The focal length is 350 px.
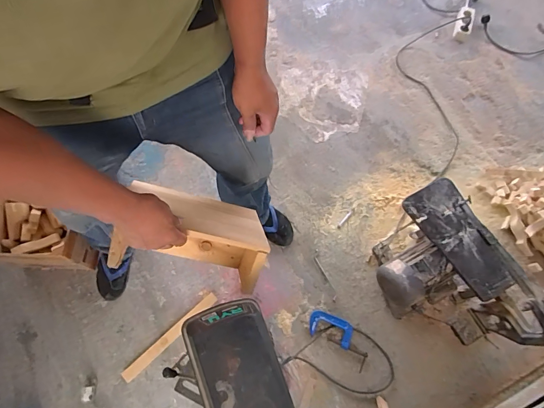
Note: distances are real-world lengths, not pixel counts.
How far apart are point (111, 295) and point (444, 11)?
1.820 metres

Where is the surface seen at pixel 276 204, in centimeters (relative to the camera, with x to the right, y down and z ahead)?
(1.3, 0.4, 126.0)

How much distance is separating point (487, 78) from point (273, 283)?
1240mm

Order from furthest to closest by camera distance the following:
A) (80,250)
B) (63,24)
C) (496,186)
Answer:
(496,186), (80,250), (63,24)

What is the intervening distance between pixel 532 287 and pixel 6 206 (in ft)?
4.971

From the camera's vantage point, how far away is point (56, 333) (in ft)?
3.551

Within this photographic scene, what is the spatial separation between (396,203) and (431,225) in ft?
0.730

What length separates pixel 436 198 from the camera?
1116mm

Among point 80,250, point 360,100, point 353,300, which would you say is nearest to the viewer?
point 80,250

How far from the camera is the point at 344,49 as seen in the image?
153.3cm

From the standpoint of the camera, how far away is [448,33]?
1579 mm

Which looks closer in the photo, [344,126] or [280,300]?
[280,300]

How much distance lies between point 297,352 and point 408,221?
581 millimetres

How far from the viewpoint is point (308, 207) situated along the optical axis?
127.9 cm

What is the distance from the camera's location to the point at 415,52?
1532mm

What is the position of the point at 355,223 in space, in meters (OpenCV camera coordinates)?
(0.297, 0.072, 1.270)

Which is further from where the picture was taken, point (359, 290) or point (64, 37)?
point (359, 290)

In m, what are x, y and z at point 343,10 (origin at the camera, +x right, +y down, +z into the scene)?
(0.318, -0.874, 1.623)

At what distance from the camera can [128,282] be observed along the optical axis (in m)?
1.134

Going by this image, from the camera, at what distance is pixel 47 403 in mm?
1004

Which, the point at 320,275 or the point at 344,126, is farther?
the point at 344,126

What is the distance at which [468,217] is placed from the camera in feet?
3.481

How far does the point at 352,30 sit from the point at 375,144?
572 mm
